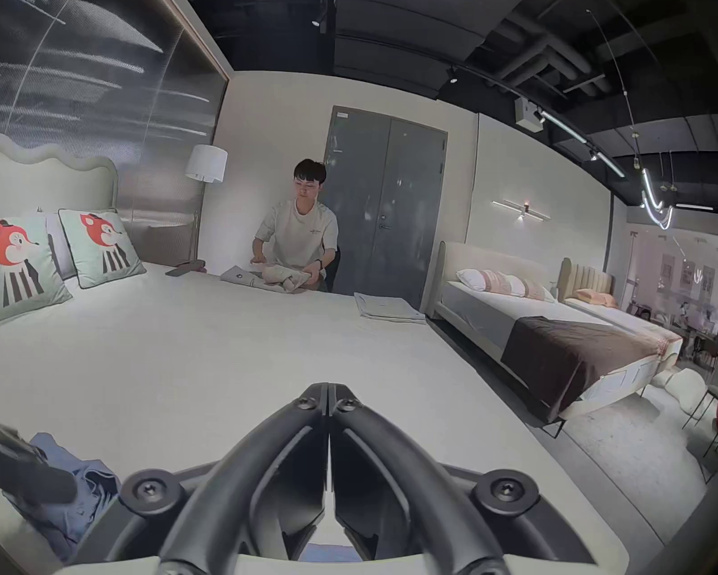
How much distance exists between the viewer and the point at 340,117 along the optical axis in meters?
2.50

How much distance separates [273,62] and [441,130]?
2.28 metres

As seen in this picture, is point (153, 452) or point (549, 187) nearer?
point (153, 452)

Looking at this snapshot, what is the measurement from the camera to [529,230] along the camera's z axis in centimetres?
310.6

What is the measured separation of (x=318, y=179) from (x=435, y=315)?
212.9 centimetres

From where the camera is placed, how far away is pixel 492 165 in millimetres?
2836

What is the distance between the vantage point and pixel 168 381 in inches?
15.54

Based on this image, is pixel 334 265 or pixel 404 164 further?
pixel 404 164

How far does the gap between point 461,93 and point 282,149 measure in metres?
2.49

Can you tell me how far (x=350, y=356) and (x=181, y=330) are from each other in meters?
0.49

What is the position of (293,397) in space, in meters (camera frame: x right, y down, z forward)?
(-0.127, 0.222, 0.472)

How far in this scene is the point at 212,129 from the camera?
7.425 ft

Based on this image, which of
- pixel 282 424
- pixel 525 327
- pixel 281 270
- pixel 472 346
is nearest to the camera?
pixel 282 424

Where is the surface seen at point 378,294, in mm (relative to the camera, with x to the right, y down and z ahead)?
(241, 89, 3057)

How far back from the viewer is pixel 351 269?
9.602 feet

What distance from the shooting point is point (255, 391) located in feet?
1.51

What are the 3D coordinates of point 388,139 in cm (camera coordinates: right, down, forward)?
(37.4, -171.1, 264.3)

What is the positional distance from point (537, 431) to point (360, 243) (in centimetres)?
244.4

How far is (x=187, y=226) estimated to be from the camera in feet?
7.36

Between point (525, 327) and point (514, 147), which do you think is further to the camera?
point (514, 147)

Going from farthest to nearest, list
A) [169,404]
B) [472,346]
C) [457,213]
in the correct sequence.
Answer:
[457,213] → [472,346] → [169,404]

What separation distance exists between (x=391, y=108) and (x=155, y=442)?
3.37 m

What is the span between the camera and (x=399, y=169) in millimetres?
2742
